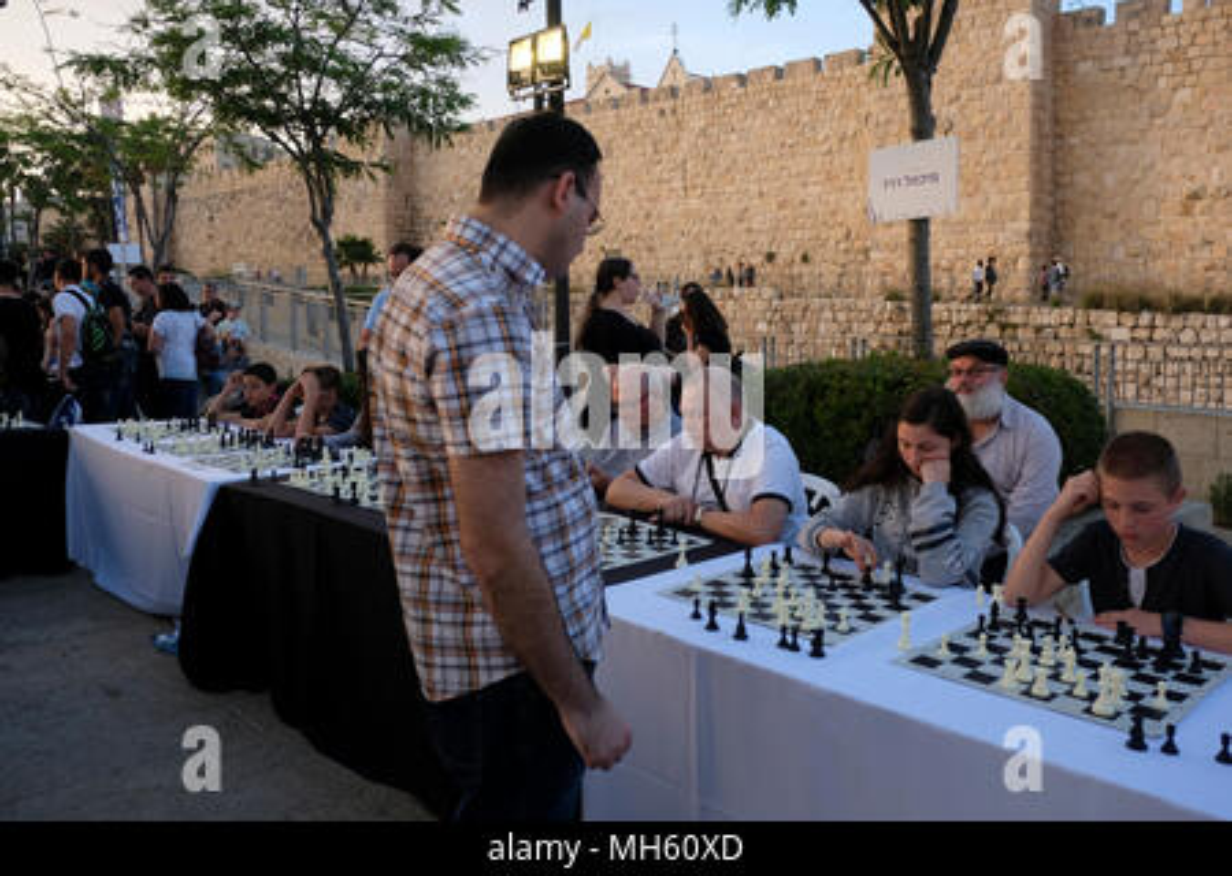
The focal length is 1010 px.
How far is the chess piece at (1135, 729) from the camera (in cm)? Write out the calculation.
Opposite edges: (1137, 712), (1143, 751)
Actual span ≈ 6.0 cm
Apparent span = sqrt((1143 - 1137)^2 + (751 - 712)^2) = 39 px
Distance = focal length * actual span / apparent span = 1010 * 6.0 / 39 = 155.4 cm
